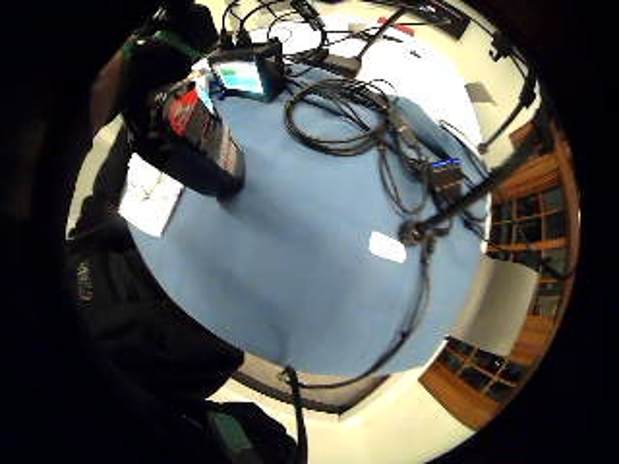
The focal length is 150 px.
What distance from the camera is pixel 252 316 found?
0.154 m

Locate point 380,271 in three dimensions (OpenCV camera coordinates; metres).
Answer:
(0.078, 0.057, 0.159)

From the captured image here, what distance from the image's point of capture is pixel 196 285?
0.157 meters

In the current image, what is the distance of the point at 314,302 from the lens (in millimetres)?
156

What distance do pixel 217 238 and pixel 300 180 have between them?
0.128 meters

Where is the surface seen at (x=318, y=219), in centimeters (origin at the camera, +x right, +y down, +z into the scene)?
(0.5, -0.5, 16.4)

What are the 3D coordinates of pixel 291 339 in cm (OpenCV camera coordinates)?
(-2.9, 14.6, 15.2)

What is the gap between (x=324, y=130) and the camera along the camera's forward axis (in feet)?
0.588

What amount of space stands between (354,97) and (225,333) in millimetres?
395

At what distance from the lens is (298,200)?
16.7cm

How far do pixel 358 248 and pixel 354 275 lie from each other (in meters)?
0.032

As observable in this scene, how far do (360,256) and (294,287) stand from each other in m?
0.083

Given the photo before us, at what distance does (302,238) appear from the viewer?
0.162 meters

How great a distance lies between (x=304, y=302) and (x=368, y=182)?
0.163 metres

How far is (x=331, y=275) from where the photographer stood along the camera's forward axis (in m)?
0.159

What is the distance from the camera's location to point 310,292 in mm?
157

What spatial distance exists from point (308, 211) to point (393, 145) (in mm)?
148

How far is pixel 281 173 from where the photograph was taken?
6.77 inches
